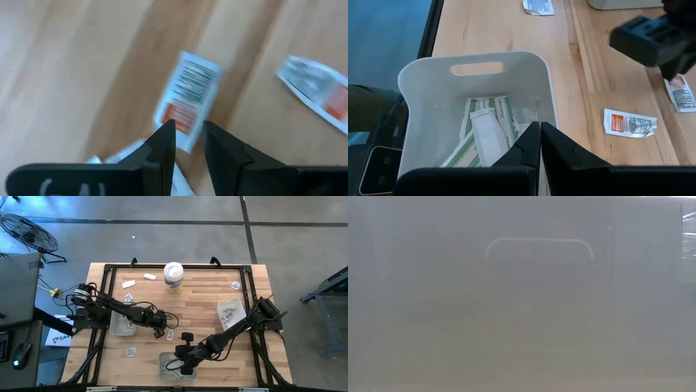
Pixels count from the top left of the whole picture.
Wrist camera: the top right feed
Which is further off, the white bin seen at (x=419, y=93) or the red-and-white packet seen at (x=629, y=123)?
Farther: the red-and-white packet
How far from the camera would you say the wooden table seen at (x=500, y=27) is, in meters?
It's 0.289 meters away.
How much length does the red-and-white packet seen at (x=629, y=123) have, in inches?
Roughly 2.5 inches.
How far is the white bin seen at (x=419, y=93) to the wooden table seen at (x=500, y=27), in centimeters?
That's roughly 16.8 centimeters.
